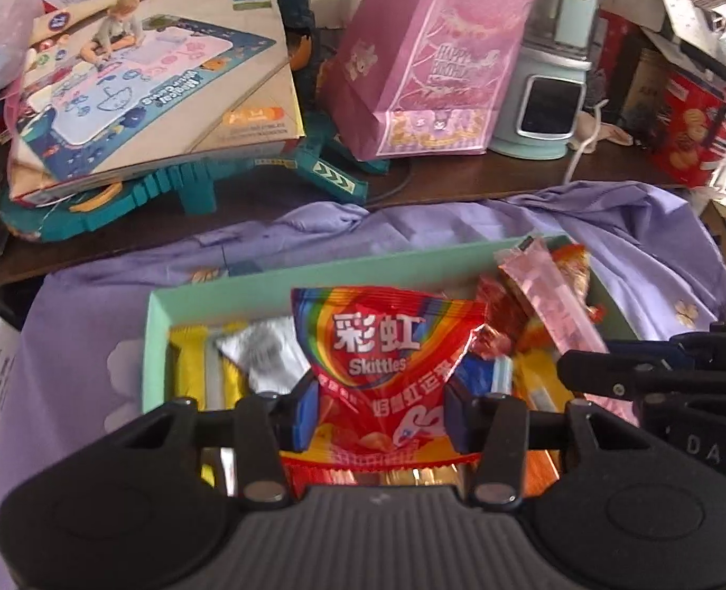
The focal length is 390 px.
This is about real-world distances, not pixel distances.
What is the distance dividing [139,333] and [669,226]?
2.204 ft

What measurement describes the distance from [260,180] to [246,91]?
4.61 inches

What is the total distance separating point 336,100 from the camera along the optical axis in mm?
440

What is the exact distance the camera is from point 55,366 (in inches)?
10.94

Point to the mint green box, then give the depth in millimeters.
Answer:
(156,346), 264 millimeters

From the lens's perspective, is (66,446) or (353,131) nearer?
(66,446)

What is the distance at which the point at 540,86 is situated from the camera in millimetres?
449

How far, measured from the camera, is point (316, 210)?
1.277 feet

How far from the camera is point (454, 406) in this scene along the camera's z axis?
12.4 cm

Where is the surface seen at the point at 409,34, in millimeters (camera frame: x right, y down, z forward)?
(41, -244, 308)

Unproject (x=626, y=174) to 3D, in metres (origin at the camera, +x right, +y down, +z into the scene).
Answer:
(0.469, -0.213, 0.562)

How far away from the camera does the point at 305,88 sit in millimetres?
474

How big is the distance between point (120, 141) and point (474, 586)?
0.405 metres

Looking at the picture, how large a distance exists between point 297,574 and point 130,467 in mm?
40

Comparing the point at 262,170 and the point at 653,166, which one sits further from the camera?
the point at 653,166

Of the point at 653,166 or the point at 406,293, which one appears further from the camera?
the point at 653,166

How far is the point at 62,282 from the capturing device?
0.338 m

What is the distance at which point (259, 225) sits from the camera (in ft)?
1.260
